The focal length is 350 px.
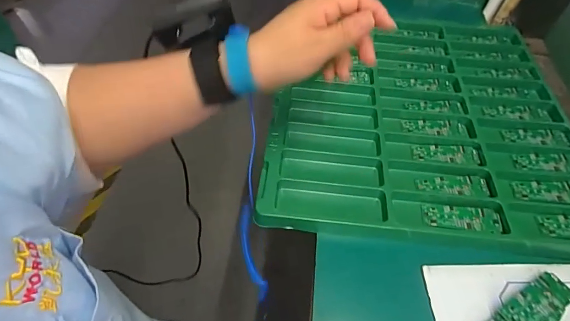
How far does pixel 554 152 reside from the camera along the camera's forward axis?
16.30 inches

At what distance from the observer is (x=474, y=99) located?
0.474 meters

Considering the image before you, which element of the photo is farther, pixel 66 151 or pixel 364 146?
pixel 364 146

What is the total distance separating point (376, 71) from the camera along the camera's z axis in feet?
1.636

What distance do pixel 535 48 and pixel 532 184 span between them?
29.6cm

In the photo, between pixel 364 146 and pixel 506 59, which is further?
pixel 506 59

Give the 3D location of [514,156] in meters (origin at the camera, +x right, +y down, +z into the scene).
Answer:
(0.270, -0.005, 0.416)

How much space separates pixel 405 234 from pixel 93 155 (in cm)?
29.9

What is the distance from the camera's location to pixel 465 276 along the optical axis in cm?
32.5

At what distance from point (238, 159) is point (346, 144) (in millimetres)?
603

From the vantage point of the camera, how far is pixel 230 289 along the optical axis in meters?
0.898

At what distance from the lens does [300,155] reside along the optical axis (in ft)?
1.325

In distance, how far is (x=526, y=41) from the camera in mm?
564

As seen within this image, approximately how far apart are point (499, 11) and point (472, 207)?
15.42 inches

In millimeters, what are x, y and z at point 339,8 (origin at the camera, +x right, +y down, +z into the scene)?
(45, -125, 291)

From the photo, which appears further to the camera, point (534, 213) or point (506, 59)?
point (506, 59)

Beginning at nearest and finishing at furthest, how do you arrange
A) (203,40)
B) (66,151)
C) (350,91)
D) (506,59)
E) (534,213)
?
1. (66,151)
2. (203,40)
3. (534,213)
4. (350,91)
5. (506,59)

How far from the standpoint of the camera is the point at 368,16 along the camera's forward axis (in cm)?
28.6

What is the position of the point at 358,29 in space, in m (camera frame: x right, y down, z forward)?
(0.060, -0.108, 0.291)

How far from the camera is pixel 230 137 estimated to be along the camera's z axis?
993 mm

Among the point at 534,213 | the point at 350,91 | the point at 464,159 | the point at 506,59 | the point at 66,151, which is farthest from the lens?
the point at 506,59

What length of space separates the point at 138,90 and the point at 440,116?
0.354 metres

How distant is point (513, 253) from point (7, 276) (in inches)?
15.54
